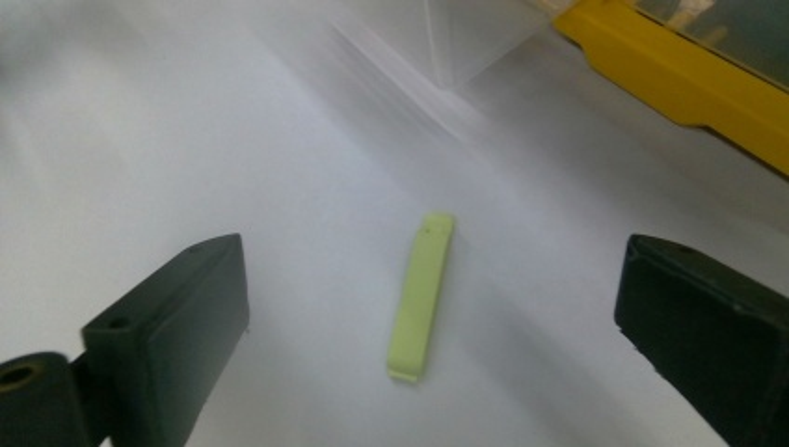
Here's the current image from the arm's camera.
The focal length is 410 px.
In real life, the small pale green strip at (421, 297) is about 67 millimetres long.
